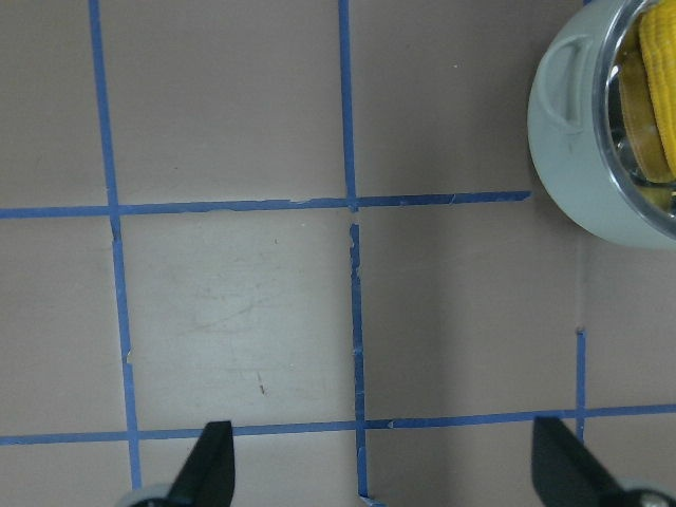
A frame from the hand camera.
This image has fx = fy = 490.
Reaching the corn at (658, 21) means the fingers travel 0.258 meters to the right, 0.228 meters up and 0.276 meters forward.
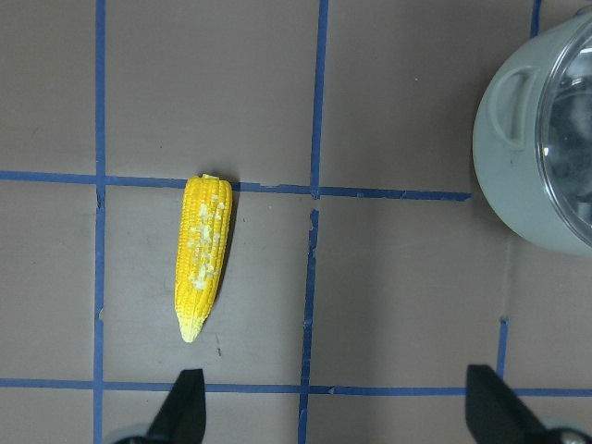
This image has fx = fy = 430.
Reaching the corn at (208, 194) means the fingers travel 0.106 meters to the left, 0.057 meters up and 0.291 meters forward.
